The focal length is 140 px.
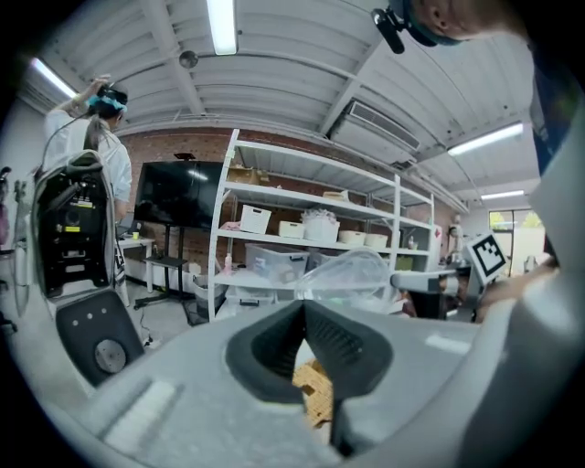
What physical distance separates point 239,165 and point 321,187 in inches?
46.27

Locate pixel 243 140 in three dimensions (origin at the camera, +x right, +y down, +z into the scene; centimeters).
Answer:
(-78.6, -133.2, 169.0)

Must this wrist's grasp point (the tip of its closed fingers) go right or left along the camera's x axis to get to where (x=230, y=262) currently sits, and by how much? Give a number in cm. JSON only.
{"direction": "left", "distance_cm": 61.4}

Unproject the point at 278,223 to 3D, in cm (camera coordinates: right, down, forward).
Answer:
(-26.6, -12.7, 181.8)

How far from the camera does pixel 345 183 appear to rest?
5.891 ft

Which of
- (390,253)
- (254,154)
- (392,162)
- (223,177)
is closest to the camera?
(223,177)

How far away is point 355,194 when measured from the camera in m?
2.082

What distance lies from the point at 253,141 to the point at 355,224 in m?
1.970

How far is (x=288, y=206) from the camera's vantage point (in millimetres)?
1786

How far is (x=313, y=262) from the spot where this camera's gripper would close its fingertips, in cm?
151.6

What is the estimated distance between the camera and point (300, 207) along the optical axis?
5.779ft

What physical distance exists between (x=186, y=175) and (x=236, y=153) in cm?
56.8

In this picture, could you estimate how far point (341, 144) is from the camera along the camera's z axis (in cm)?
189.2

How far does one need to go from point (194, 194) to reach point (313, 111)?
6.354ft

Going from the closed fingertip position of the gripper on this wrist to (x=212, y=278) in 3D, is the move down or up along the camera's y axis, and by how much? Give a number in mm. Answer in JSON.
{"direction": "down", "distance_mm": 341}

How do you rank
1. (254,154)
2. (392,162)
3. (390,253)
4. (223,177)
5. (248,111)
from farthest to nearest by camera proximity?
1. (392,162)
2. (248,111)
3. (390,253)
4. (254,154)
5. (223,177)

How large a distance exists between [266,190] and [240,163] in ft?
2.419

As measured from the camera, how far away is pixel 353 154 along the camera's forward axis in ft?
6.765

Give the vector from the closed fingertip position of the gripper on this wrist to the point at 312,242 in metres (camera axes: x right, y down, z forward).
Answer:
(0.118, 0.036, 1.150)

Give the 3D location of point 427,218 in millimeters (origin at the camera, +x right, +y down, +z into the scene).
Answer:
(2444, -268, 2057)

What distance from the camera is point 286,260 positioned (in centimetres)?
117.5

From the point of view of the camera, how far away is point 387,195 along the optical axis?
195.3 cm

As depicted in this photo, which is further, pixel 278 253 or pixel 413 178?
pixel 413 178

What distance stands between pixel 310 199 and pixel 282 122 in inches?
66.64

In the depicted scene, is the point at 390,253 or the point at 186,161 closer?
the point at 186,161

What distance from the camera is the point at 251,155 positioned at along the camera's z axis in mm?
1335

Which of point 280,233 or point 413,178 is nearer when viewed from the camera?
point 280,233
